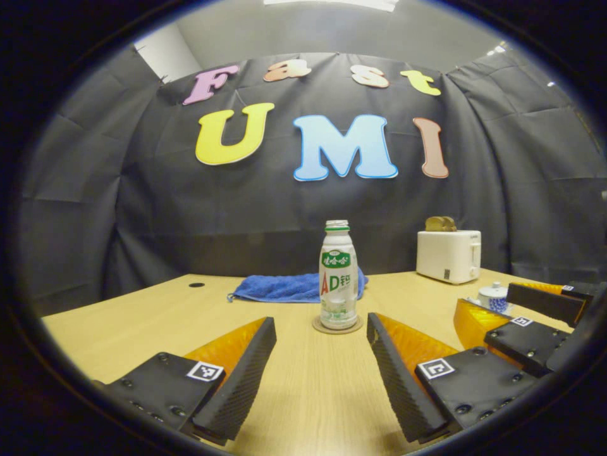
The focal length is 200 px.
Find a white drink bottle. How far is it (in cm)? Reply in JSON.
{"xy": [337, 278], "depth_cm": 31.4}
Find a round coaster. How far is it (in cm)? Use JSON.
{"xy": [338, 331], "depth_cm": 31.8}
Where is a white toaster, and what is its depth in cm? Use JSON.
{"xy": [449, 255], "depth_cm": 49.0}
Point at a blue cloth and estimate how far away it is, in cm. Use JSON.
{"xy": [281, 288], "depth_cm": 51.3}
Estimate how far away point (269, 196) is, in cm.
67.8
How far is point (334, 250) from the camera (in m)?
0.32
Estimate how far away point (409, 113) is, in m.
0.66
